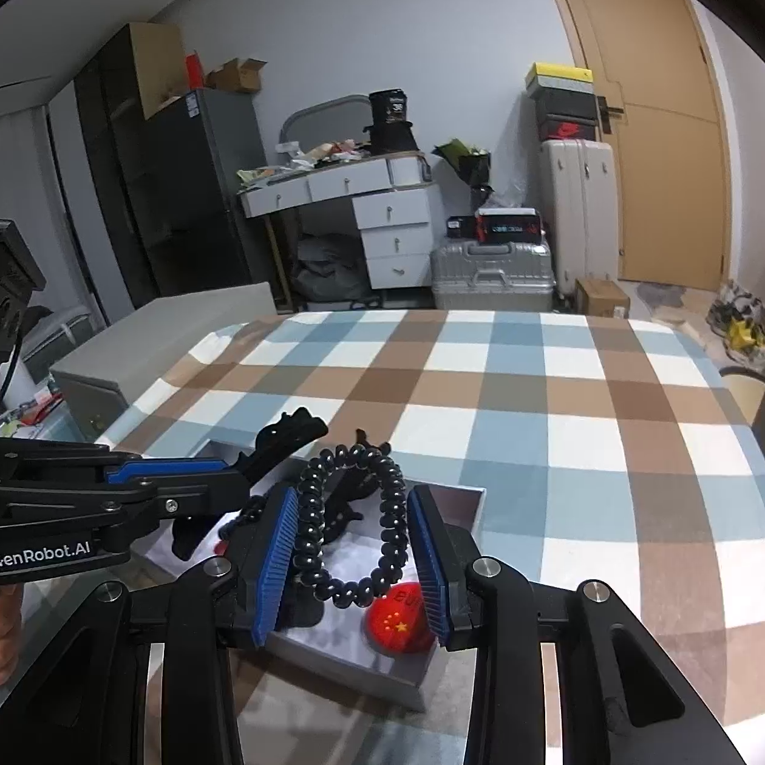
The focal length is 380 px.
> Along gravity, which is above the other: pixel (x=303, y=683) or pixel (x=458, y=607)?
pixel (x=458, y=607)
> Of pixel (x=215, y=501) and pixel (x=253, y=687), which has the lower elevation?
pixel (x=253, y=687)
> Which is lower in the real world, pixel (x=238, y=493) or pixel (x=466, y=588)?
pixel (x=238, y=493)
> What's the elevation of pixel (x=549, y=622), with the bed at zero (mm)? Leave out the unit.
118
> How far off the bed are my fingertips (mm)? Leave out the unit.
98
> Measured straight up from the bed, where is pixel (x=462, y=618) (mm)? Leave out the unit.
121
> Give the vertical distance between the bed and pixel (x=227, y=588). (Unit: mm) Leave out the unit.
130
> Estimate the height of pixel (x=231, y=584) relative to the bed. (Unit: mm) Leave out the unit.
130
